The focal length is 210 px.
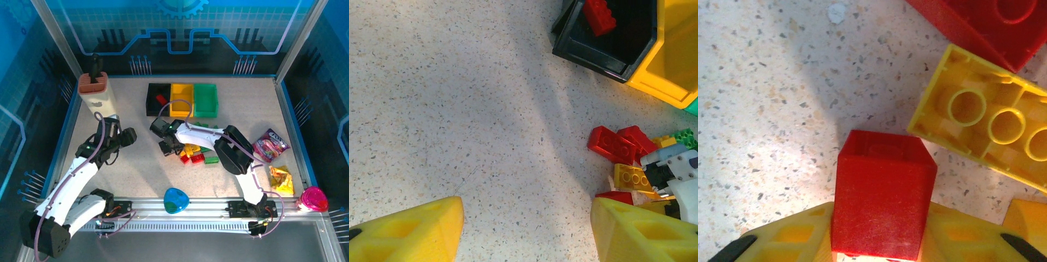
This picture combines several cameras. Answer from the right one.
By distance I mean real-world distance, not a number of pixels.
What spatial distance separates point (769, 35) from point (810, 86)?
0.086 ft

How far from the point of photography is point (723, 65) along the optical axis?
0.303ft

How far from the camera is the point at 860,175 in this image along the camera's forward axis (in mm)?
65

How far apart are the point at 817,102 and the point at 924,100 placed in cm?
5.0

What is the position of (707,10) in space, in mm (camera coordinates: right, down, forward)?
(-68, -50, 87)

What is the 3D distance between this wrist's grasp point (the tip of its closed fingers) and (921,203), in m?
0.031

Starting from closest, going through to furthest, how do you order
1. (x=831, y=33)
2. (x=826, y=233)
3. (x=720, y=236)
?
(x=826, y=233)
(x=831, y=33)
(x=720, y=236)

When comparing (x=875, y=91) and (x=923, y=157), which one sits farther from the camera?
(x=875, y=91)

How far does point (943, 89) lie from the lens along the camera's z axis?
7.4 cm

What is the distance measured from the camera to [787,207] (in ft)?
0.361

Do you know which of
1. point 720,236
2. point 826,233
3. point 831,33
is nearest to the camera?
point 826,233

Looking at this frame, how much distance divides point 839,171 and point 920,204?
0.028 metres

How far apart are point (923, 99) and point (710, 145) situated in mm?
102

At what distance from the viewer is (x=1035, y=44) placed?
67mm

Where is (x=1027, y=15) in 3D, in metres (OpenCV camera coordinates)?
(0.048, -0.037, 0.066)

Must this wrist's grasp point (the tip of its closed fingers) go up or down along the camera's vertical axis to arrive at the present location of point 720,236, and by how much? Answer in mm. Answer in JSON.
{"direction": "down", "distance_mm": 22}

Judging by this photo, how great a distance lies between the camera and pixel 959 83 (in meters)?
0.074

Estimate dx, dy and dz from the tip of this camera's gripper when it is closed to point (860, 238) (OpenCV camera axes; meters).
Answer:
(-0.005, 0.000, -0.024)

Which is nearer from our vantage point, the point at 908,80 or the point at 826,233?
the point at 826,233

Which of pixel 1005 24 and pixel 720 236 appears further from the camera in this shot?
pixel 720 236

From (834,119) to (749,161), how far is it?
0.157ft

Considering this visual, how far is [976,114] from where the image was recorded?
7.3 cm

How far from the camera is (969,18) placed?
0.067 meters

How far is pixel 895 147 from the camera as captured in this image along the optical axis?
0.077 m

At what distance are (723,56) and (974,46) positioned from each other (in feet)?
0.333

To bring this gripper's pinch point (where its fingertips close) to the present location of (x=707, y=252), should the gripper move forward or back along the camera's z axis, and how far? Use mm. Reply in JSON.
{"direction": "forward", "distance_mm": 25}

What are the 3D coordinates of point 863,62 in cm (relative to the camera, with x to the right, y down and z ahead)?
(-0.4, -3.0, 9.1)
